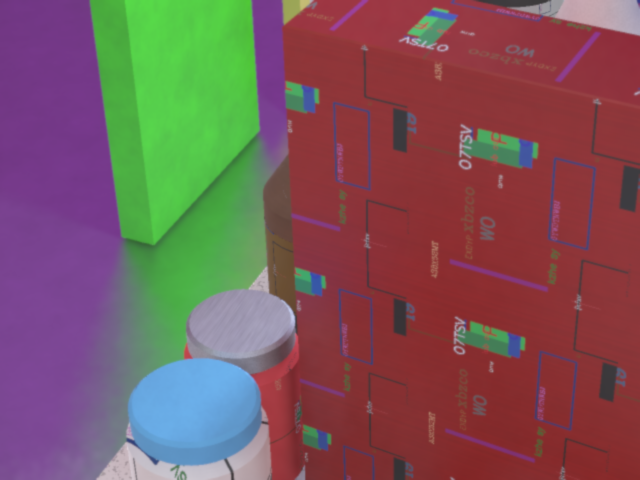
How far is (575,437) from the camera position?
26.15 inches

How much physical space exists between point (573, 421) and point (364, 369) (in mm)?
108

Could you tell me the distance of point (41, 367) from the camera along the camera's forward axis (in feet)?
6.285

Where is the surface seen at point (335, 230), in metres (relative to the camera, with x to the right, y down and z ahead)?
(0.007, -0.004, 0.670)

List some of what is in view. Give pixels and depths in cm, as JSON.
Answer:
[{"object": "jar", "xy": [198, 424], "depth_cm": 67.0}]

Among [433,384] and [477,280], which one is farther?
[433,384]

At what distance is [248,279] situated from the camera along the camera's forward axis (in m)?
2.059

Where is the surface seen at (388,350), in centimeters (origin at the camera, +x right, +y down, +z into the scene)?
(3.3, 5.3, 69.4)

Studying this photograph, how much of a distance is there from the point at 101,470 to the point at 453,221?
3.949 feet

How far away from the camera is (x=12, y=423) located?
182.9 cm

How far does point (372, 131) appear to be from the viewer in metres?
0.627

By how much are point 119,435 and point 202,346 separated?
1105 millimetres

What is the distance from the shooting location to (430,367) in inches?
27.02

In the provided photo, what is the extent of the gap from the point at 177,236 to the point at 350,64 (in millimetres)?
1555

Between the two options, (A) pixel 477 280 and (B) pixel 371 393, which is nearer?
(A) pixel 477 280

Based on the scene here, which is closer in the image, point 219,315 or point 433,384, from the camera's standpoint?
point 433,384

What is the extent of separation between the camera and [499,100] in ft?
1.923

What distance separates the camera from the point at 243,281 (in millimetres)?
2056
